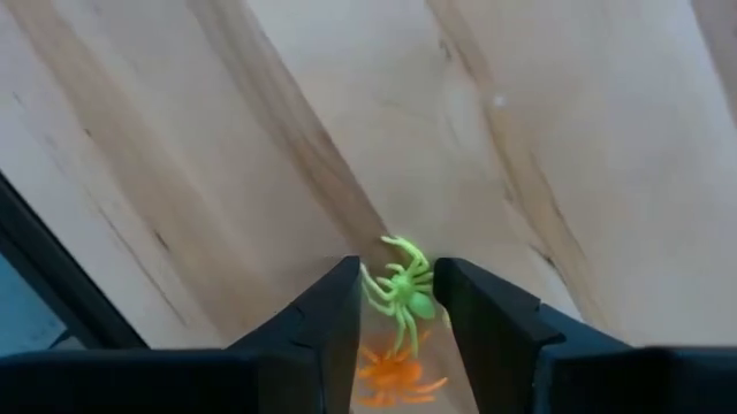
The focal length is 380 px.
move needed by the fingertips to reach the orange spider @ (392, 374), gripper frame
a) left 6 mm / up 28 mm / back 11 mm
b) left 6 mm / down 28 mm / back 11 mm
b
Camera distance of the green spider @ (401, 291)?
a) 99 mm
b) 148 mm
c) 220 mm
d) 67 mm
a
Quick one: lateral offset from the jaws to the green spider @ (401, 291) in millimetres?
Left 4 mm
